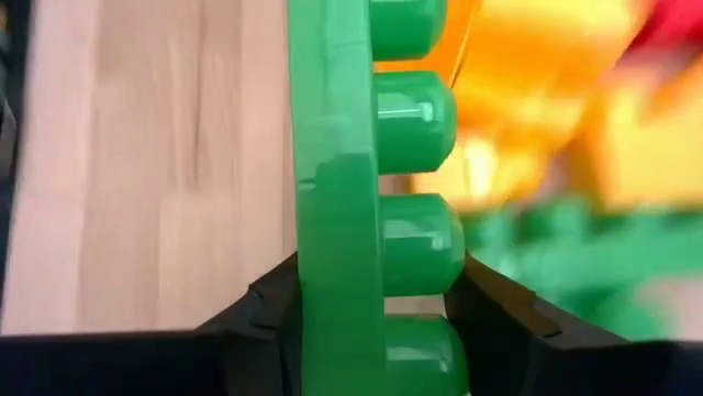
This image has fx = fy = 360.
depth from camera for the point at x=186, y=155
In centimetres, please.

19.9 centimetres.

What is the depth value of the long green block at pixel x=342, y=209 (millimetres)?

It's about 76 millimetres away.

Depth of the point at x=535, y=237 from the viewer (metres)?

I'd say 0.152 metres.

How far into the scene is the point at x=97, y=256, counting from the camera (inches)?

7.7 inches.

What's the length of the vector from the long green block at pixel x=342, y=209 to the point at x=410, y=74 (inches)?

The distance is about 1.4 inches.

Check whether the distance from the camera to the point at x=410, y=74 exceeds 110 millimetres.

No.

